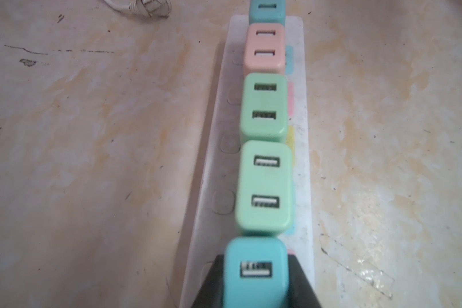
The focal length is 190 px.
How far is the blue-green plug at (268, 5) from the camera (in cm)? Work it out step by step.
True size ≈ 2.6 cm
Edges: (250, 5), (285, 6)
Size in the image = √((285 − 250)² + (6 − 5)²) = 35 px
Depth = focal length × true size / size in the image = 190 × 2.6 / 35 = 14.1 cm
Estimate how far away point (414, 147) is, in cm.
17.5
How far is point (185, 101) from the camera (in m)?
0.200
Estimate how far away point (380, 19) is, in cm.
24.2
